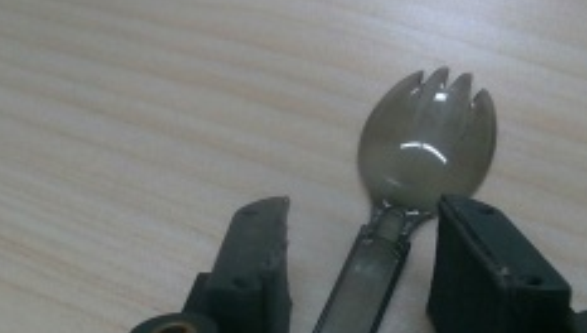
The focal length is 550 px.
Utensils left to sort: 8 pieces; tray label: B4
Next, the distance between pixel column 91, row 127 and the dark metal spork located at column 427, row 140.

Around 8 cm

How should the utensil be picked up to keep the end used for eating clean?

Grip it gently by the handle and avoid touching the pronged bowl.

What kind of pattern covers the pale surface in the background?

streaky wood grain

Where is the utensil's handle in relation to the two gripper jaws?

between the two jaws

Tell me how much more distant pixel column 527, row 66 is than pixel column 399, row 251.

Around 3 cm

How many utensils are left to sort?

8 pieces

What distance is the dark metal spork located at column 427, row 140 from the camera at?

Around 13 cm

